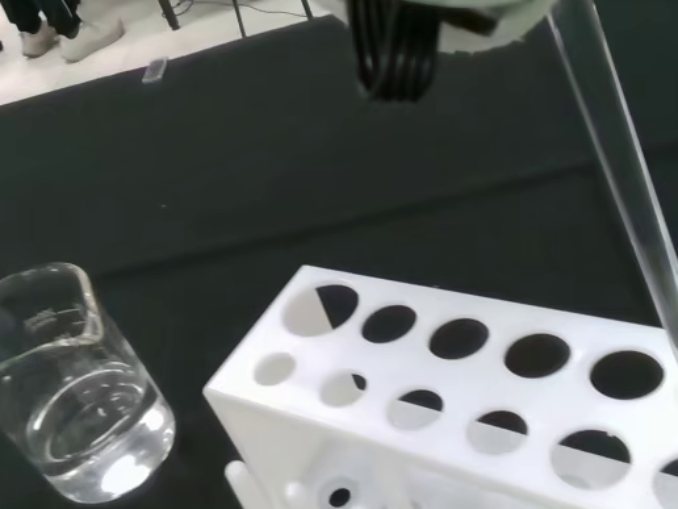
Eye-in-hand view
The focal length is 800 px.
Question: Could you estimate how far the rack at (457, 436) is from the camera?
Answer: 246 mm

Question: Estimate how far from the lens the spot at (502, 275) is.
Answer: 426 mm

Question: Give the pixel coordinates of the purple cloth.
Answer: This image doesn't seem to have a purple cloth in it.

